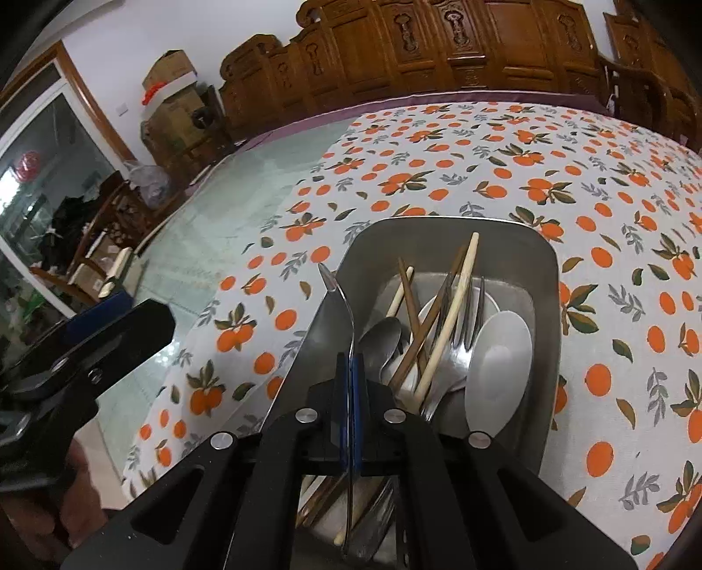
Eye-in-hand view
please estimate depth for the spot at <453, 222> The camera sees the spot at <453, 222> at a depth of 15.1 centimetres.
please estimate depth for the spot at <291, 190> The camera sees the spot at <291, 190> at a depth of 38.6 centimetres.
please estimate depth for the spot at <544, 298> The camera sees the spot at <544, 298> at a depth of 12.3 centimetres.
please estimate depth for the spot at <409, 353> The camera sees the spot at <409, 353> at a depth of 14.0 centimetres.
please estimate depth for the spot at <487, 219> The camera sees the spot at <487, 219> at a depth of 13.7 centimetres.
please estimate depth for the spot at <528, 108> The camera sees the spot at <528, 108> at a depth of 31.6 centimetres.
